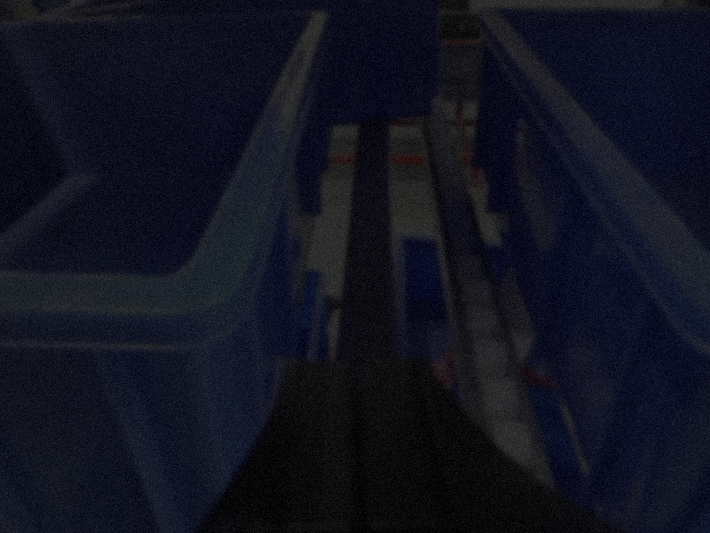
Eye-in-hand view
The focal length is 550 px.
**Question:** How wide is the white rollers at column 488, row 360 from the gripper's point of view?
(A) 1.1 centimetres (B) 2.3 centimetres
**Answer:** (B)

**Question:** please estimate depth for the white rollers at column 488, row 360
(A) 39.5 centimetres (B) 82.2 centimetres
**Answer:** (A)

